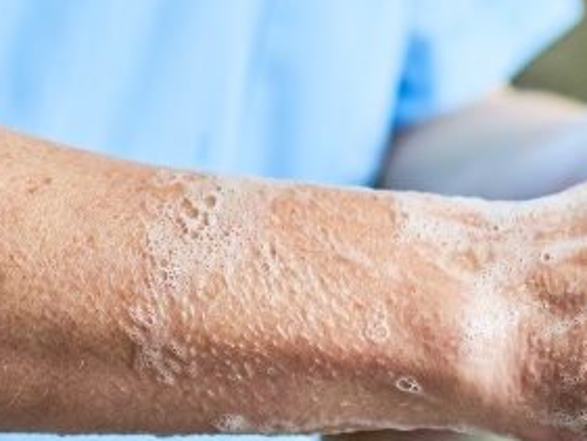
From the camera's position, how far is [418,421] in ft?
1.38

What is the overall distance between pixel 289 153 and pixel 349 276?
0.33 meters

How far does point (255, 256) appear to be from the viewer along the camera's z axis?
1.33 ft

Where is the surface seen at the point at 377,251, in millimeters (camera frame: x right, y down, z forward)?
(19, 7, 405)

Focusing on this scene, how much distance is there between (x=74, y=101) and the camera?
655mm

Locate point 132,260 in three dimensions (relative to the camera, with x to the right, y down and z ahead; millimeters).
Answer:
(-35, 9, 408)

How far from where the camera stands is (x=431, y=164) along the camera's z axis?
0.76m

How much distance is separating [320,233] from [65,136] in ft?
0.86

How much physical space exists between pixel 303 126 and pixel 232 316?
333 millimetres

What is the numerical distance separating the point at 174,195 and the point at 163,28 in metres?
0.27

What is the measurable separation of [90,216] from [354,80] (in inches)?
13.3

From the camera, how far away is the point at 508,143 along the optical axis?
2.33 feet

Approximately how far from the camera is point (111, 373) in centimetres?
42

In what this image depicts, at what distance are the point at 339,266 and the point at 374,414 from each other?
0.13 ft

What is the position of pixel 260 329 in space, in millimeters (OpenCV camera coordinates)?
(-7, 25, 406)

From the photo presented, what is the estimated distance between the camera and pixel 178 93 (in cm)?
68

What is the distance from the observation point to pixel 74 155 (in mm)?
435

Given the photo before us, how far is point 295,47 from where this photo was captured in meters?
0.72
